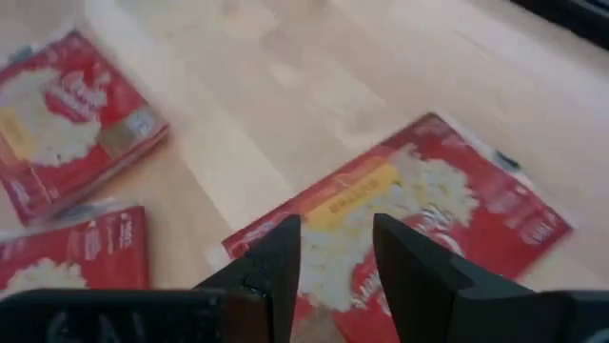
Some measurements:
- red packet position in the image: (x=429, y=206)
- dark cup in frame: false
